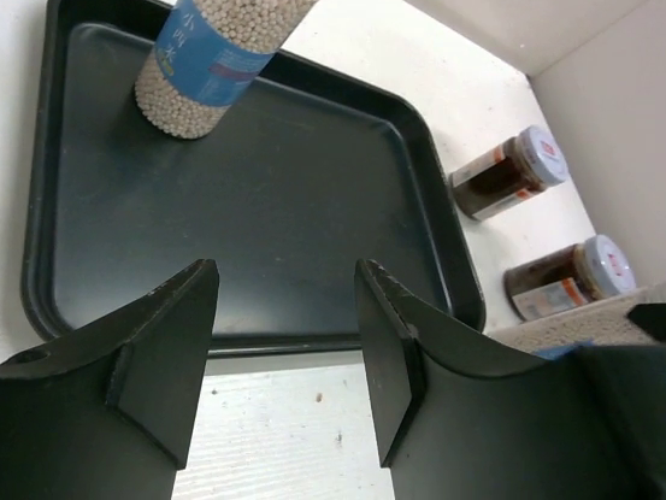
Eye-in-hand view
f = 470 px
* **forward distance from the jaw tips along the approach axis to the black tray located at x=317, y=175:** 7.2 inches
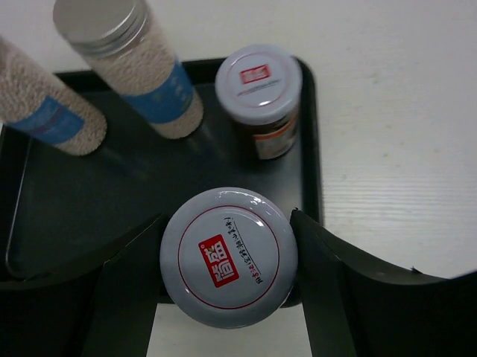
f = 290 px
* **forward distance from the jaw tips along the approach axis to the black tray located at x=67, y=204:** 4.0 inches
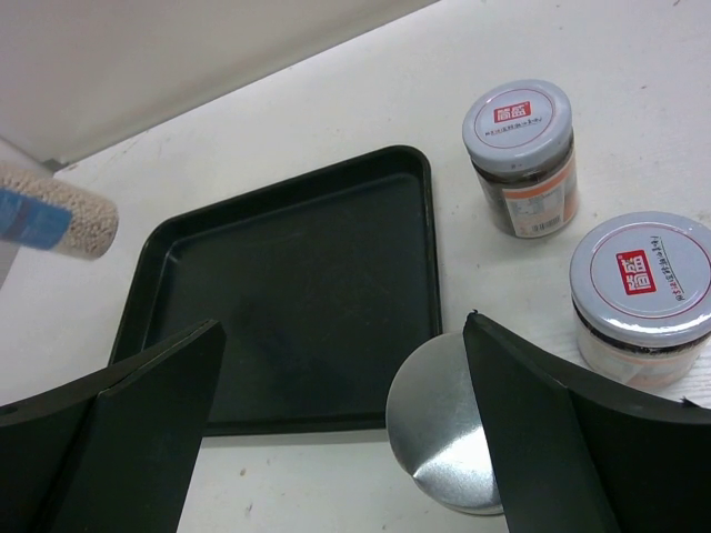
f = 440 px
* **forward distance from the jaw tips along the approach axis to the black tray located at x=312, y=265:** 7.1 inches
